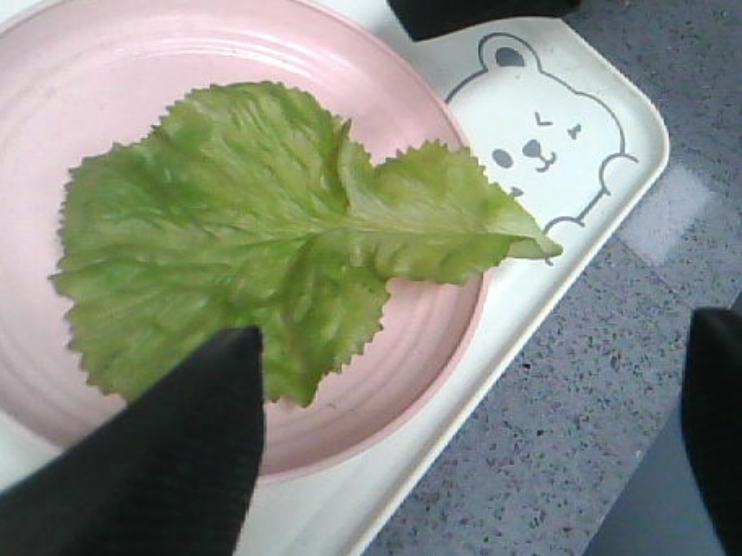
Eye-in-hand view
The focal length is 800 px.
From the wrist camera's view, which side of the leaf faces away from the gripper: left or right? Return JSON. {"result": "left"}
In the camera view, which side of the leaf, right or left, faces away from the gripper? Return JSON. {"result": "left"}
